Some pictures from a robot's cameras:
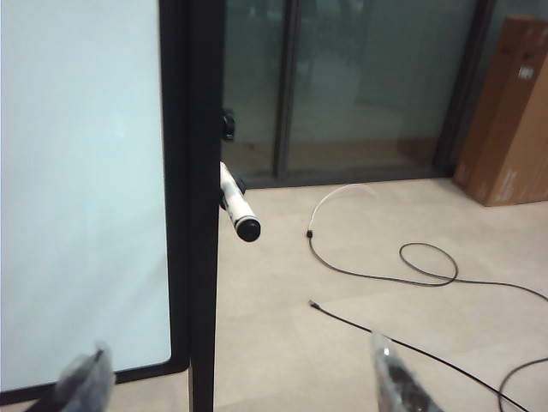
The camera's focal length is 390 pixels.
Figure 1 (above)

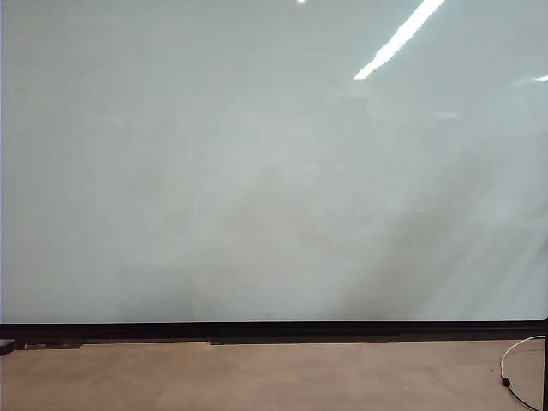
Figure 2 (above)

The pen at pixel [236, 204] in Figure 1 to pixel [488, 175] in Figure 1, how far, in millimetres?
2250 mm
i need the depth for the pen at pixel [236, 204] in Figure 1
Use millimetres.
251 mm
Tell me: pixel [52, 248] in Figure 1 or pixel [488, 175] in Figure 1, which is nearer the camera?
pixel [52, 248] in Figure 1
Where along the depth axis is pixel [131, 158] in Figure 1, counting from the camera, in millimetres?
254 mm
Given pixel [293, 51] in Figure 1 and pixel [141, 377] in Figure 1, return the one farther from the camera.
pixel [293, 51] in Figure 1
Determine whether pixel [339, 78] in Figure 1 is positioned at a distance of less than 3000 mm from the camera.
yes
